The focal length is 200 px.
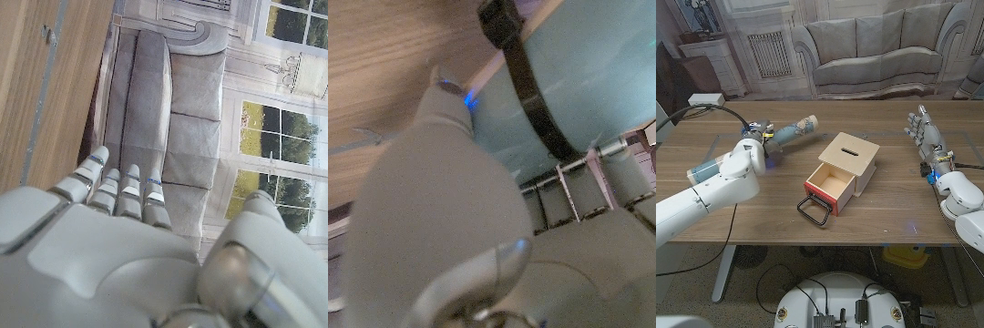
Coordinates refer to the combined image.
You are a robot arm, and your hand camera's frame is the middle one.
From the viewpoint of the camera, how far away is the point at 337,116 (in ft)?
0.776

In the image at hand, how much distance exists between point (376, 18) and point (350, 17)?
0.045ft

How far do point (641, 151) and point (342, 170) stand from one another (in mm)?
612

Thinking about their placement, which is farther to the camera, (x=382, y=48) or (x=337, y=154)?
(x=337, y=154)

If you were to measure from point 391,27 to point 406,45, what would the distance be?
0.048ft

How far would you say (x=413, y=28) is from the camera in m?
0.152

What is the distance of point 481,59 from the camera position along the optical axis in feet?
0.594

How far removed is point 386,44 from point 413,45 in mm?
17

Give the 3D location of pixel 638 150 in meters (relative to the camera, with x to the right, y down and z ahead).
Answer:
(0.377, -0.032, 0.457)

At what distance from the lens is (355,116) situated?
240mm

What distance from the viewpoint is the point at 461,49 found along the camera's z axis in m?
0.171

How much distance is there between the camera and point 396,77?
0.633ft

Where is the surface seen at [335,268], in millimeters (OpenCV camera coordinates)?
(-378, 240, 592)

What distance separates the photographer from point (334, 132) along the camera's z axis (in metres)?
0.264

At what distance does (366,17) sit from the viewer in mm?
144

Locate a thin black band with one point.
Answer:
(529, 86)
